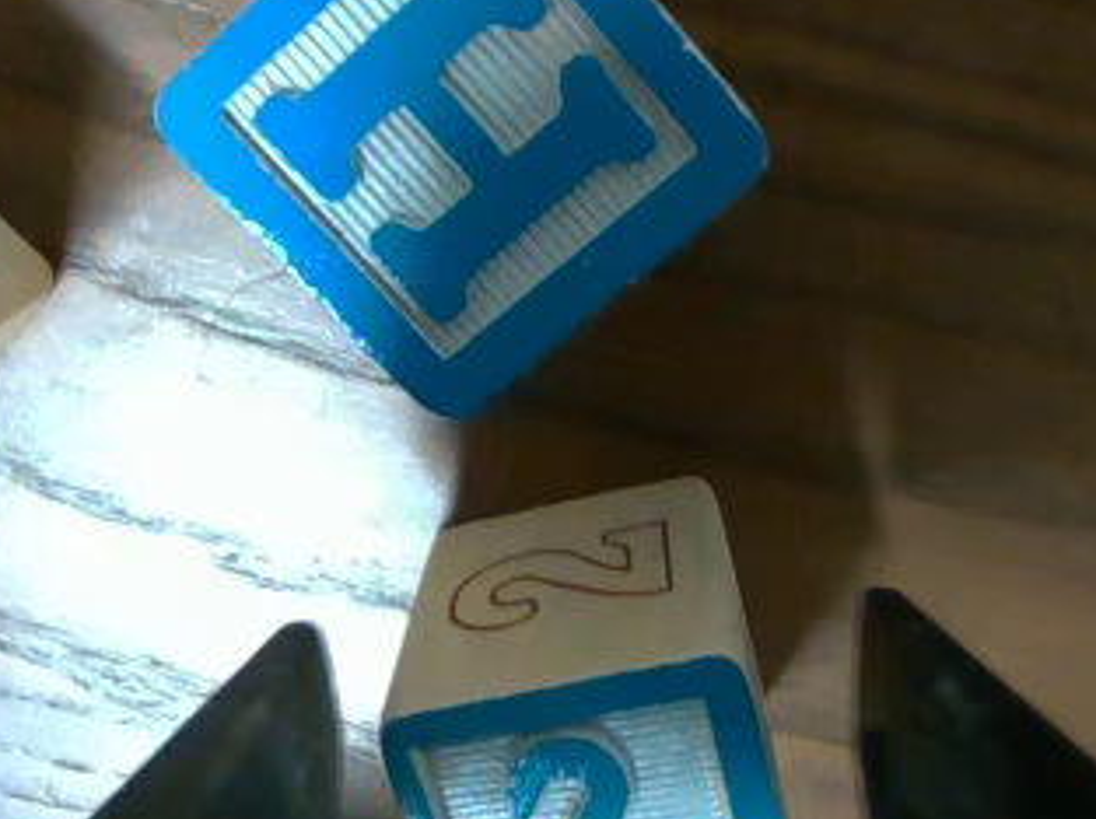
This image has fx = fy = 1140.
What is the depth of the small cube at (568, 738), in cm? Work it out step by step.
Real size ≈ 2.7 cm
Edge pixels: (393, 776), (759, 697)
Size in pixels = √((759 - 393)² + (776 - 697)²) = 374 px
Depth = focal length × real size / size in pixels = 1140 × 2.7 / 374 = 8.2 cm
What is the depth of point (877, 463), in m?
0.109
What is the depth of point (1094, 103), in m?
0.099
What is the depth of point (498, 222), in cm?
7.1
